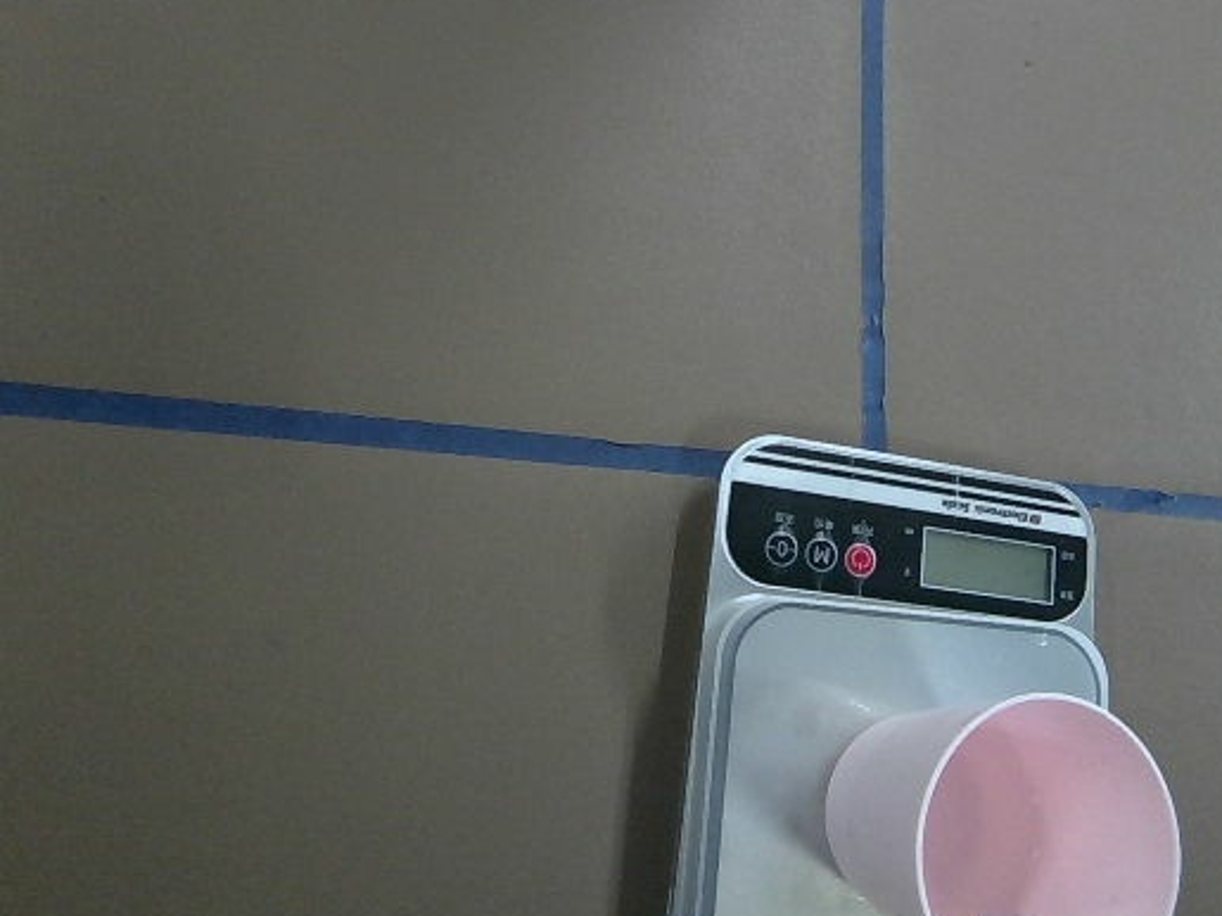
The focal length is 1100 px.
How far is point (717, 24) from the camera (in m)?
0.429
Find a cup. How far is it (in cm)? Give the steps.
Position in the image: (1026, 808)
Edges: (826, 822), (1175, 822)
Size in the image = 1175 - 826 = 349 px
True size ≈ 9.9 cm
Distance from the camera = focal length × true size / size in the image = 1100 × 9.9 / 349 = 31.2 cm
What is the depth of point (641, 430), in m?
0.385
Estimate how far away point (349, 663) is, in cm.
33.9
